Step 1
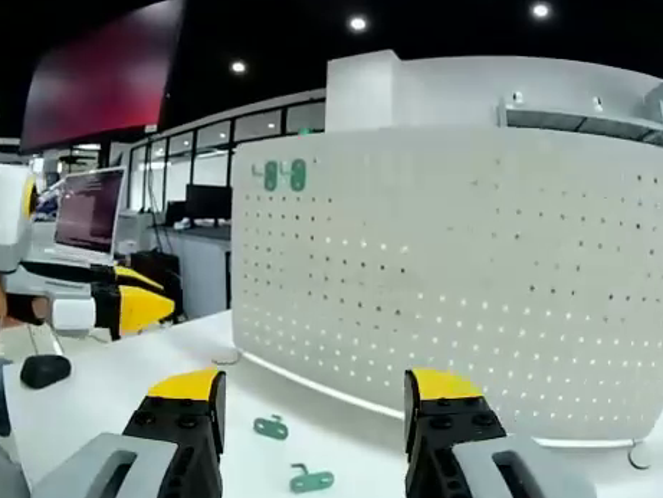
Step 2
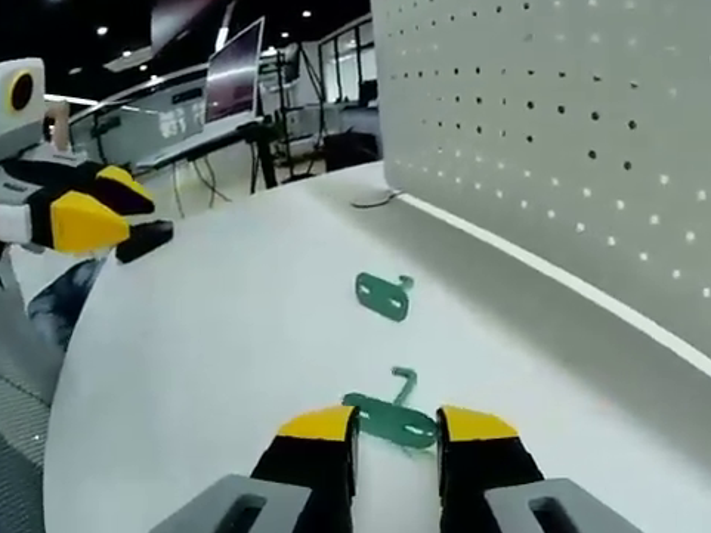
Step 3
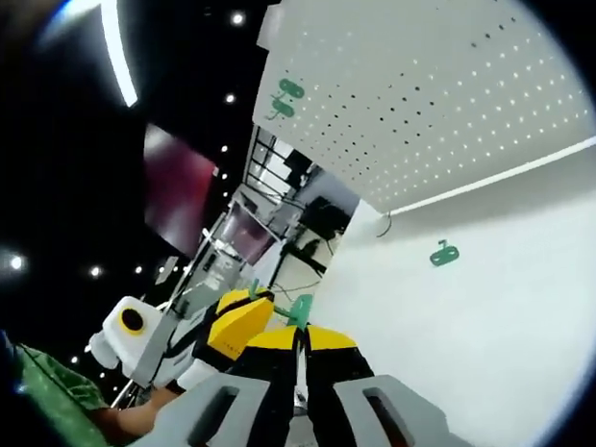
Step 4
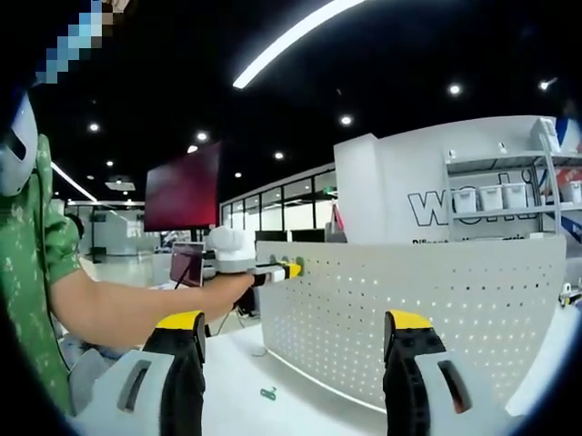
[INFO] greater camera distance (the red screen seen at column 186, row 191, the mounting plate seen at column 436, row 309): The red screen
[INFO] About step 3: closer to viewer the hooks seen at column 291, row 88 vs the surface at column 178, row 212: The hooks seen at column 291, row 88
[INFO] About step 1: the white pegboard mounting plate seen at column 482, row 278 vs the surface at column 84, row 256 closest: The white pegboard mounting plate seen at column 482, row 278
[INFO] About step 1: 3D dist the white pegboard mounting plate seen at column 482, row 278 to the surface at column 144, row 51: 77 centimeters
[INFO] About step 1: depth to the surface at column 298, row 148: 41 centimeters
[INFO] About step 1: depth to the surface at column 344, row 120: 270 centimeters
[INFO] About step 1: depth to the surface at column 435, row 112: 252 centimeters
